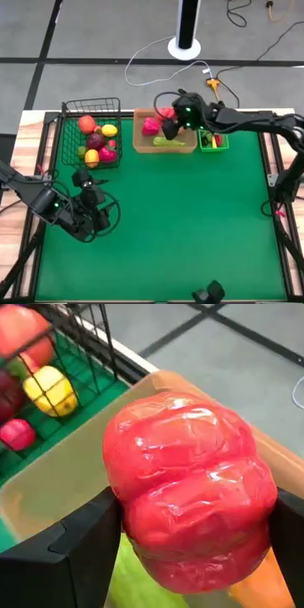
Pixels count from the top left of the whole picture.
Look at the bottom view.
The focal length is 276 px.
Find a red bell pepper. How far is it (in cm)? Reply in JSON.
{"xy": [188, 498], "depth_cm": 8.2}
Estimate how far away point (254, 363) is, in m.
1.51
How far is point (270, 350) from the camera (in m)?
1.55
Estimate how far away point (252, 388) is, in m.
1.42
